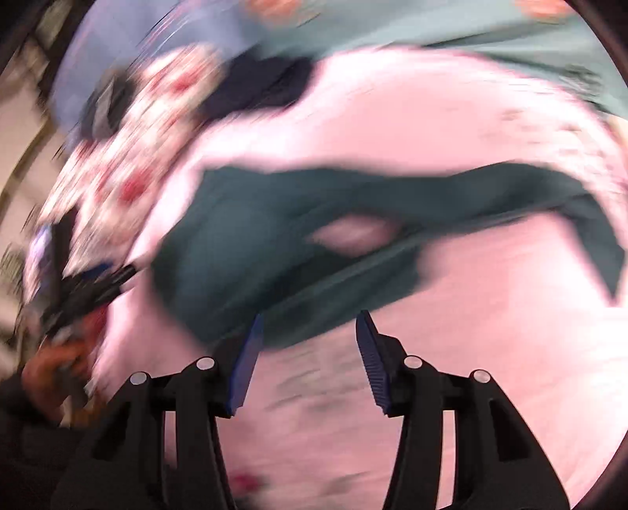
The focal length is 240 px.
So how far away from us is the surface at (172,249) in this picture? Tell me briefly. I'd estimate 30.4 centimeters.
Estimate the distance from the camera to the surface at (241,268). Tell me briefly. Around 25.4 centimeters.
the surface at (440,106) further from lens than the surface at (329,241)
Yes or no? yes
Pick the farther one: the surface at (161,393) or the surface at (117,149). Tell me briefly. I think the surface at (117,149).
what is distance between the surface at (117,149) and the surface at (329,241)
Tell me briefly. It comes to 47.3 centimeters.
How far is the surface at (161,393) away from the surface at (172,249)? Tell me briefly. Just about 28.8 centimeters.
